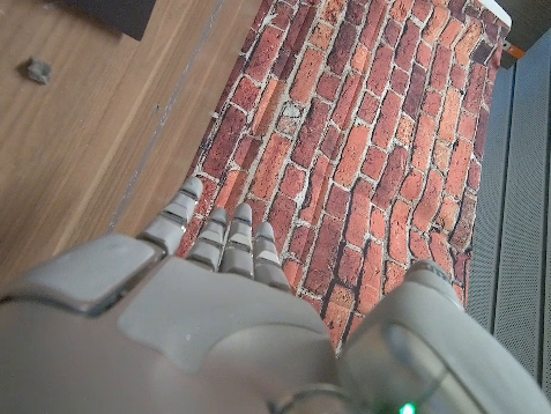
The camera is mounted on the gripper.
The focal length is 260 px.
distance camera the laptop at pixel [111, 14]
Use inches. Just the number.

6.6

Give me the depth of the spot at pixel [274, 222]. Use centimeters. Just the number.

64.8

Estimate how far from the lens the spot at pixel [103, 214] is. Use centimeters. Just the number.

27.8

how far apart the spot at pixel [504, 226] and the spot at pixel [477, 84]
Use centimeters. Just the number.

92.1

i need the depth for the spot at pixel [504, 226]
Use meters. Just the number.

1.492

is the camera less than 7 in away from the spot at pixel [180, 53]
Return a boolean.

False

